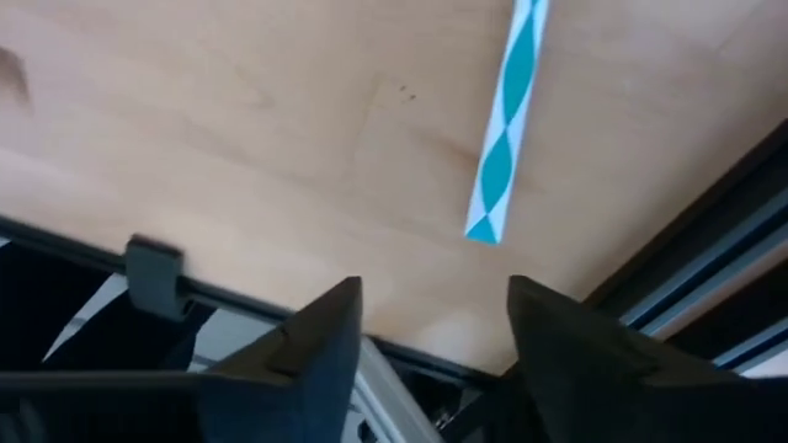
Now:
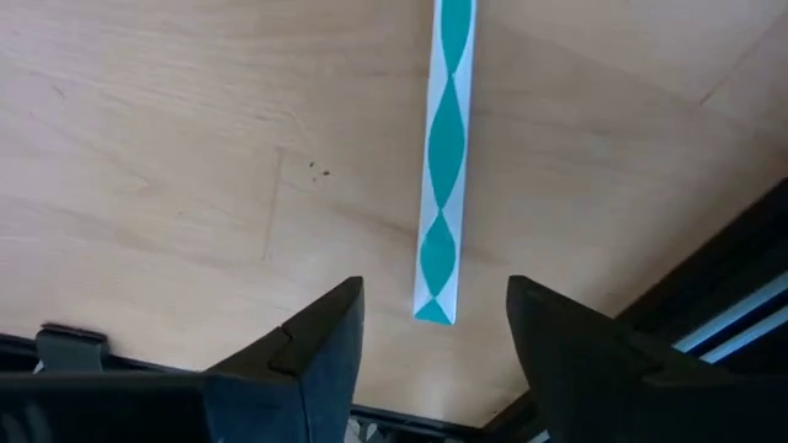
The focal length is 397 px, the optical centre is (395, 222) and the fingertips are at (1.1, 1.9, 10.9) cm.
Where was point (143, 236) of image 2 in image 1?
[244, 149]
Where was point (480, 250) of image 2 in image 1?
[528, 178]
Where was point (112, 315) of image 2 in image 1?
[194, 230]
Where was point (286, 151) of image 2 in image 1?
[384, 75]
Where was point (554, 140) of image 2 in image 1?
[605, 79]
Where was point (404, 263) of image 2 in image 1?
[463, 187]
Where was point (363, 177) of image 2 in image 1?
[443, 103]
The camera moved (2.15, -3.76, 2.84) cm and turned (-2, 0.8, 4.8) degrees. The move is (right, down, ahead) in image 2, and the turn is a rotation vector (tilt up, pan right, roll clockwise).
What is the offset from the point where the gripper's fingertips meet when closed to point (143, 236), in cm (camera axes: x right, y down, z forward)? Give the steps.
Same point in image 1: (244, 149)
Lens distortion: small
Corrected for the turn = (244, 149) rotated by (2, -0.8, -4.8) degrees = (230, 147)
Parallax in y = 147 - 236 = -89 px
Pixels from centre = 147 - 222 = -75 px
Depth = (focal length * move down - pixels from centre * move ahead) / parallax = (397 * (-3.76) - (-75) * 2.84) / (-89) = (-1492.72 - (-213)) / (-89) = -1279.72 / (-89) = 14.4 cm
Right of the camera = (x - centre x) * depth / focal length = (143 - 395) * 14.4 / 397 = -9.1 cm
Down from the camera = (y - centre y) * depth / focal length = (236 - 222) * 14.4 / 397 = 0.5 cm
Offset = (right, down, depth) - fingertips = (-9.1, 0.5, 14.4) - (1.1, 1.9, 10.9) = (-10.2, -1.4, 3.5) cm
Would closing now pinch that exact spot? no
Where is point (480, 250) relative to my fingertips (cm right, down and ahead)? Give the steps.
Same point in image 1: (528, 178)
Lens distortion: small
Corrected for the turn = (528, 178) rotated by (2, -0.8, -4.8) degrees = (518, 153)
Parallax in y = 153 - 250 = -97 px
Pixels from centre = 153 - 222 = -69 px
Depth = (focal length * move down - pixels from centre * move ahead) / parallax = (397 * (-3.76) - (-69) * 2.84) / (-97) = (-1492.72 - (-195.96)) / (-97) = -1296.76 / (-97) = 13.4 cm
Right of the camera = (x - centre x) * depth / focal length = (480 - 395) * 13.4 / 397 = 2.9 cm
Down from the camera = (y - centre y) * depth / focal length = (250 - 222) * 13.4 / 397 = 0.9 cm
Offset = (right, down, depth) - fingertips = (2.9, 0.9, 13.4) - (1.1, 1.9, 10.9) = (1.8, -1.0, 2.5) cm
Would closing now pinch that exact spot? no
